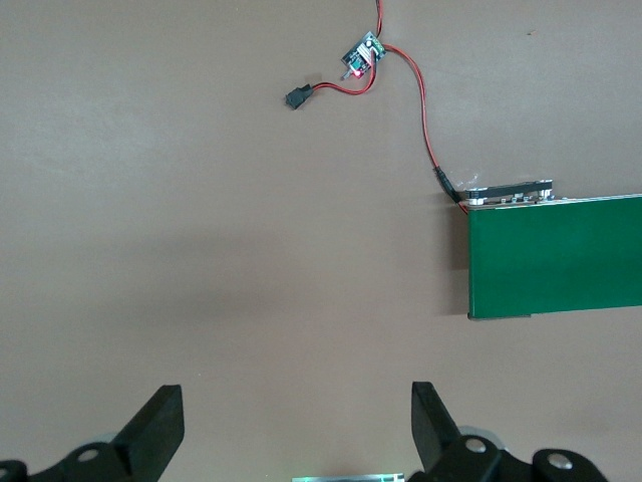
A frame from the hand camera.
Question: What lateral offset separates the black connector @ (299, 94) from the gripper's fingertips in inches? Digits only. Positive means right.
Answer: -0.9

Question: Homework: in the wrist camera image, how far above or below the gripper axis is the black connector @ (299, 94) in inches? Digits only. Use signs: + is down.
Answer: -9.2

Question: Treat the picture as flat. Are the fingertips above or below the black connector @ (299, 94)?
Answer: below

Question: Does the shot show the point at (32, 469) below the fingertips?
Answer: yes

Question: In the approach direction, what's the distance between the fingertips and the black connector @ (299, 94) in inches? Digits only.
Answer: 15.1

